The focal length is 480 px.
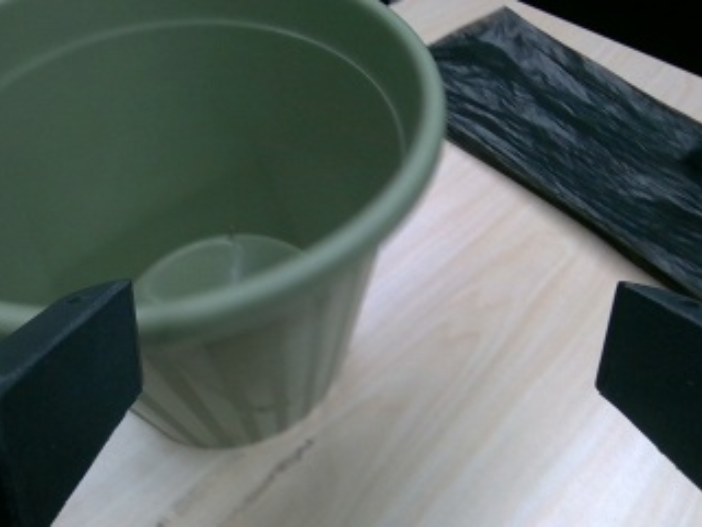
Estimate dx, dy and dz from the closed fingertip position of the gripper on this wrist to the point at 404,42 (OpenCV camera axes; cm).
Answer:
(2.0, -10.4, 9.5)

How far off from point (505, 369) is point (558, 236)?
0.138 m

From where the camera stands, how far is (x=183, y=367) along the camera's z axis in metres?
0.164

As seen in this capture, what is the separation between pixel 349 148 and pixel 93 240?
173mm

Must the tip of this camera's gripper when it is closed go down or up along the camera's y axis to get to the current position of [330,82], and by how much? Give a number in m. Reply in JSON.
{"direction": "up", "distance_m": 0.106}

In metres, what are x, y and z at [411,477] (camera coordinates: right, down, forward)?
(0.036, 0.127, 0.284)

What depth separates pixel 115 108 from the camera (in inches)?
10.60

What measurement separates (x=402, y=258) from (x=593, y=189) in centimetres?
19.4

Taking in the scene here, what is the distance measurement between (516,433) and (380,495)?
0.094 m

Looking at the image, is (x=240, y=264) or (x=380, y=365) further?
(x=240, y=264)

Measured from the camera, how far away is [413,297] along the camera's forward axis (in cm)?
36.0

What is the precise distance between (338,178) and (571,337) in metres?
0.203

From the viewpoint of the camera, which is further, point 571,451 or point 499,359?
point 499,359

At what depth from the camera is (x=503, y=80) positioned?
1.747 feet

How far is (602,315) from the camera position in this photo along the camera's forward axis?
0.359 meters

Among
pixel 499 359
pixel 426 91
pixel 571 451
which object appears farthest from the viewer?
pixel 499 359

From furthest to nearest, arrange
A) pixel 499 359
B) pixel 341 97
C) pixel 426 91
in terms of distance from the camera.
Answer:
pixel 499 359 > pixel 341 97 > pixel 426 91

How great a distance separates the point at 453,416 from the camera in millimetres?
307

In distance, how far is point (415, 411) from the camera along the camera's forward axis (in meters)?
0.308

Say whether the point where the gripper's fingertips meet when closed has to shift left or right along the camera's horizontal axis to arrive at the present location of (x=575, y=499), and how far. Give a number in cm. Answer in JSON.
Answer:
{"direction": "right", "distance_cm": 12.7}

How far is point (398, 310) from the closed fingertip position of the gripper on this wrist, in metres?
0.243

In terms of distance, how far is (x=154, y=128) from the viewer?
0.289 meters

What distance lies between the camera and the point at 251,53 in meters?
0.270

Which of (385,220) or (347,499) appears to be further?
(347,499)

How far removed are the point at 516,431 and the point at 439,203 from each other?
7.84 inches

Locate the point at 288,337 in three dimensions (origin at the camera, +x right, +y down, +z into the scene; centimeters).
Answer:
(-2.3, 2.7, 17.1)

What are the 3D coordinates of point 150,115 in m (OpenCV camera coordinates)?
(-0.122, -0.090, 0.283)
